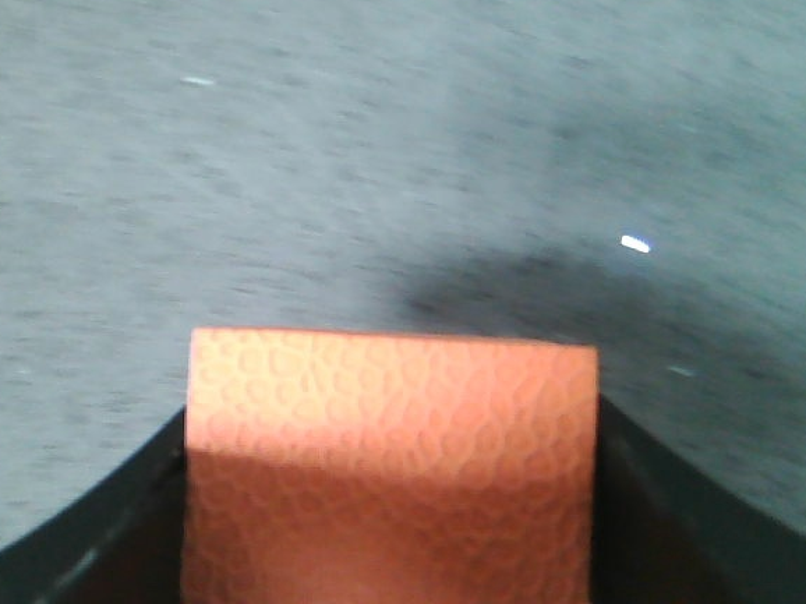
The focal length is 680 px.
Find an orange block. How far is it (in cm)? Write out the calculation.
Position in the image: (370, 467)
Edges: (189, 466), (592, 474)
Size in the image = sqrt((592 - 189)^2 + (474 - 466)^2) = 403 px
True size ≈ 5.5 cm
Depth = focal length * true size / size in the image = 680 * 5.5 / 403 = 9.3 cm
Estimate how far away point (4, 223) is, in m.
0.237
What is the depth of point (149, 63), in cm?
23.9
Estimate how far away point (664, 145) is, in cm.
21.1
